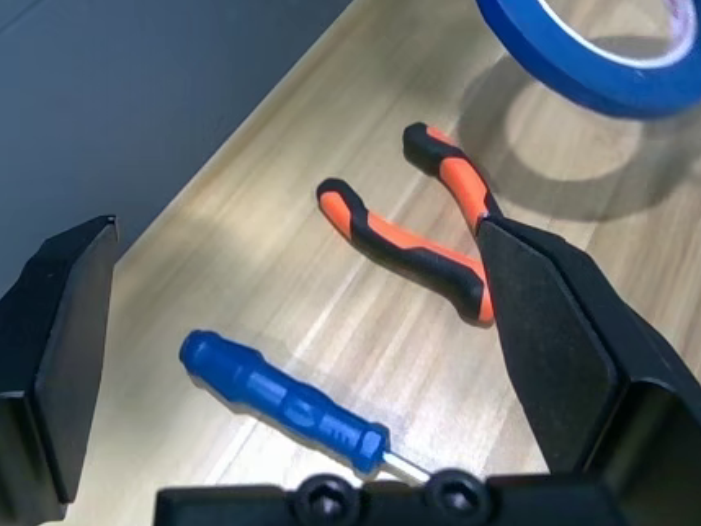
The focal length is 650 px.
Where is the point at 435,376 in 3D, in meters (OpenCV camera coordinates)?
(0.034, 0.046, 0.268)

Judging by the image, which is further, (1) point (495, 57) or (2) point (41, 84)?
(1) point (495, 57)

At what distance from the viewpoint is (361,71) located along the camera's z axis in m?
0.372

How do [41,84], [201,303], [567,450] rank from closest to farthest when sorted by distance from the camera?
[567,450] → [41,84] → [201,303]

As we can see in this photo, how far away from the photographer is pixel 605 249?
298 mm

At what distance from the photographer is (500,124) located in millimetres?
345

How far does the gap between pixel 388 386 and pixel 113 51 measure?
0.571 feet

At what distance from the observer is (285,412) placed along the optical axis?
247 mm

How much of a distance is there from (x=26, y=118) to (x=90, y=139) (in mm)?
34

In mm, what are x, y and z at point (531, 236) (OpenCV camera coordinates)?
(31, -5, 115)

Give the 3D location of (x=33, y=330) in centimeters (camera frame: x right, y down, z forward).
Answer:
(-4.4, 0.9, 8.5)

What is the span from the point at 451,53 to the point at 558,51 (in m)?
0.153

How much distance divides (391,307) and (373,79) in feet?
0.495

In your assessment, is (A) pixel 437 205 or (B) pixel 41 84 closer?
(B) pixel 41 84

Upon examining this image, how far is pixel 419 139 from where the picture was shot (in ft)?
1.080

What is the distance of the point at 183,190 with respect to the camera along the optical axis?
32.3 cm

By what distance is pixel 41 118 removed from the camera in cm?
22.1

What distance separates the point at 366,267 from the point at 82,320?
209 millimetres

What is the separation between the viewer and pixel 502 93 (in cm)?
35.9

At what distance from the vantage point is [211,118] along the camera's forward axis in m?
0.319

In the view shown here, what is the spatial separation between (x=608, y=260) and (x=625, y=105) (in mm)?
80

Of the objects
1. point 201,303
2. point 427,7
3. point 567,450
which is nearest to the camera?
point 567,450
